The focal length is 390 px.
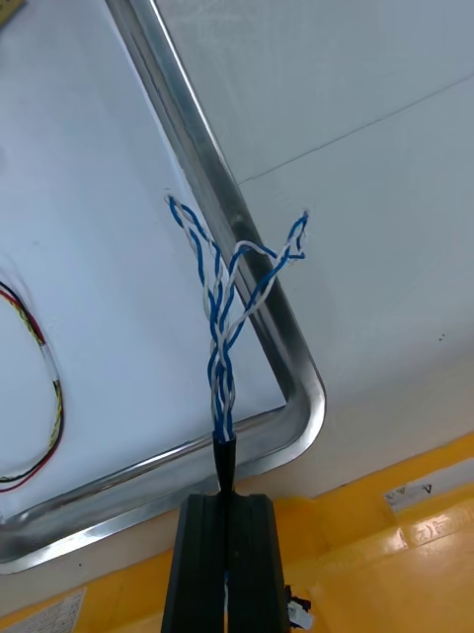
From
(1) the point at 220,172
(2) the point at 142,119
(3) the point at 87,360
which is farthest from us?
(3) the point at 87,360

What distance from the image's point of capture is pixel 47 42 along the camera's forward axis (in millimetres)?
212

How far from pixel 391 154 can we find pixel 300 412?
162 millimetres

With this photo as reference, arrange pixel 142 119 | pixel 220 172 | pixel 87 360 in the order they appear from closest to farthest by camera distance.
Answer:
pixel 220 172, pixel 142 119, pixel 87 360

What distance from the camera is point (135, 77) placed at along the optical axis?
216mm

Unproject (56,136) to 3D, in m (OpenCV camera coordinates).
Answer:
(-0.098, -0.103, 0.221)

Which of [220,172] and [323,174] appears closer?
[220,172]

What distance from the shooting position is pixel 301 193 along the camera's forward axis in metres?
0.231

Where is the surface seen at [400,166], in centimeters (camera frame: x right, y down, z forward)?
(10.1, -8.8, 22.8)

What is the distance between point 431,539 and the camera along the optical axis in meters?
0.205

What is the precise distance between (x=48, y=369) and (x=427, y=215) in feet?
0.832

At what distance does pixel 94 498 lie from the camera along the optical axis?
0.839 feet

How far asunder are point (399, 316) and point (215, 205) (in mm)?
134

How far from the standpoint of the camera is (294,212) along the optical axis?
233mm

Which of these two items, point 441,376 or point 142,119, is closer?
point 142,119

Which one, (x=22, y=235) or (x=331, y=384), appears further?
(x=331, y=384)

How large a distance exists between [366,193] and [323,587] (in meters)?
0.223

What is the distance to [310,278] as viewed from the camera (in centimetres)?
24.1

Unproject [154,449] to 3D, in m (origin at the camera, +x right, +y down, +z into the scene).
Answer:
(-0.049, 0.089, 0.260)

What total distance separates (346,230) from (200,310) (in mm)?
100

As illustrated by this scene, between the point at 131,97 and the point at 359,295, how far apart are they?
0.582ft

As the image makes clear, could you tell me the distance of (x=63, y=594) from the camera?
0.923 ft

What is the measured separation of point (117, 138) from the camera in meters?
0.222
